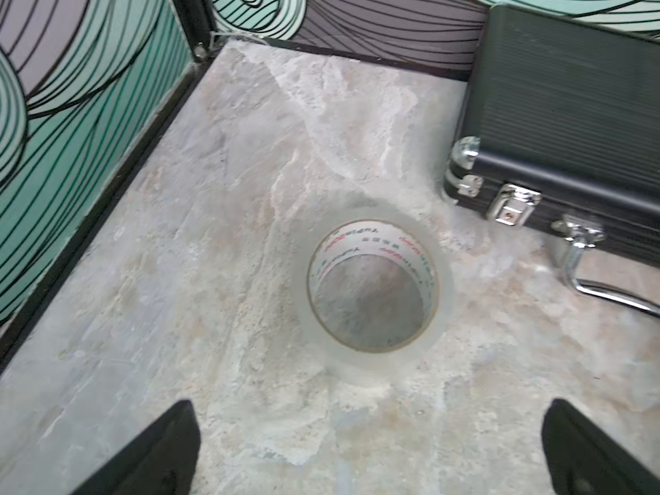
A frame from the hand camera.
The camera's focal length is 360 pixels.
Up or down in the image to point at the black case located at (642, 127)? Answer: up
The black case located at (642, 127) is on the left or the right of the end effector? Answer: right
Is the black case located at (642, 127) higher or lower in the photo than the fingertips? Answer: higher
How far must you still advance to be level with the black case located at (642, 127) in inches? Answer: 8.0 inches
